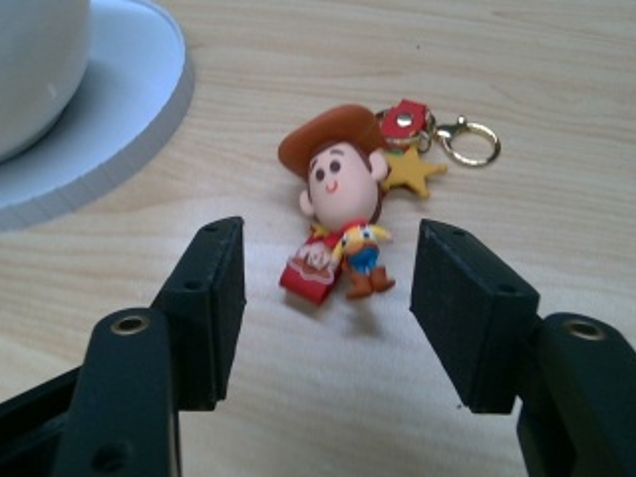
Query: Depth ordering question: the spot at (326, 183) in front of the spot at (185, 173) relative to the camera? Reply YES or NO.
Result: YES
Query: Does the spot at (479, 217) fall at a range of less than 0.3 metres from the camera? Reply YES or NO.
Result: YES
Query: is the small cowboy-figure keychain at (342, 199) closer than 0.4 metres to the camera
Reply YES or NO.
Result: YES
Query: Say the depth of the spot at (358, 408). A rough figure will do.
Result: 0.14 metres
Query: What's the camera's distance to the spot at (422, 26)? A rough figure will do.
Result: 0.24 metres
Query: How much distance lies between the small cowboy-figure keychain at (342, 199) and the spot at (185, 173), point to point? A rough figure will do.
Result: 0.08 metres
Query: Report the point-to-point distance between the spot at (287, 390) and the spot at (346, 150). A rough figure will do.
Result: 0.09 metres
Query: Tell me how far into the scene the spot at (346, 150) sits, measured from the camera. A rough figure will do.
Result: 0.16 metres
